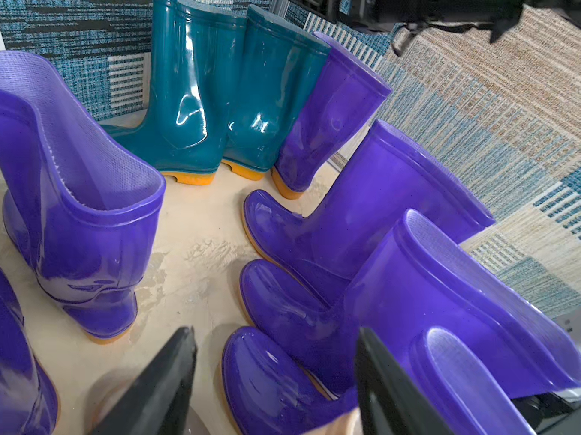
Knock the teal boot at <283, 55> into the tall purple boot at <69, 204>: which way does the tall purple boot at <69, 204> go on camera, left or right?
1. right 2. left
2. left

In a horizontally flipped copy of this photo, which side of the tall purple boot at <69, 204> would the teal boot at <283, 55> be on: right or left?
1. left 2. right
1. left

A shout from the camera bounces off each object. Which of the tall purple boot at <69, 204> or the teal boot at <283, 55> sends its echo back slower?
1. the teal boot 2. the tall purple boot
1. the teal boot

